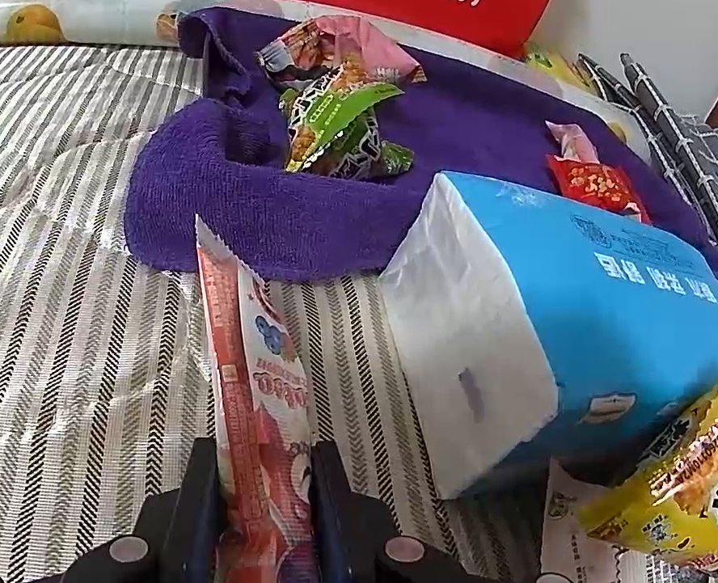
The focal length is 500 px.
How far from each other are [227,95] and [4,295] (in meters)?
0.150

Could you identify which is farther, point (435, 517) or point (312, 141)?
point (312, 141)

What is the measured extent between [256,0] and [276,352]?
0.276m

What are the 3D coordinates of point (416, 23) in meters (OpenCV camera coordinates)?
(0.057, -0.224, 0.375)

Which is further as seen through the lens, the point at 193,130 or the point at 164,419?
the point at 193,130

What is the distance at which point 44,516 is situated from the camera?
0.092 metres

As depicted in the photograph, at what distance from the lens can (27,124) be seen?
19.9cm

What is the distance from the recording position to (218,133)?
0.160 metres

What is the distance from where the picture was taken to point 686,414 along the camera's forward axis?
118mm

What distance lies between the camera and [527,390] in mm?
108

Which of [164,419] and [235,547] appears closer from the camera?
[235,547]

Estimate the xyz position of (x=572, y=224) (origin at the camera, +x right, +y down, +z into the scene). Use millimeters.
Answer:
(68, -22, 146)

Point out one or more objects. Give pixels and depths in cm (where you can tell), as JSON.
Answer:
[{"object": "long red snack stick", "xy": [259, 438], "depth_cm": 10.0}, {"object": "green snack packet", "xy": [335, 125], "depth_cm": 17.9}, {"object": "purple towel", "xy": [208, 187], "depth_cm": 14.7}, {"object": "blue tissue pack", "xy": [572, 325], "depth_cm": 11.2}, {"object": "pink-and-brown packet", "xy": [335, 46], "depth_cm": 24.0}, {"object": "yellow snack bag", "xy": [699, 497]}]

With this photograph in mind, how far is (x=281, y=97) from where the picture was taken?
0.238m

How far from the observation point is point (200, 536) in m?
0.078

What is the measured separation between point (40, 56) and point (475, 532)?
0.355m

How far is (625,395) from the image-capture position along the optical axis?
106 mm

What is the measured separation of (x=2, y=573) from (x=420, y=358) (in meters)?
0.131
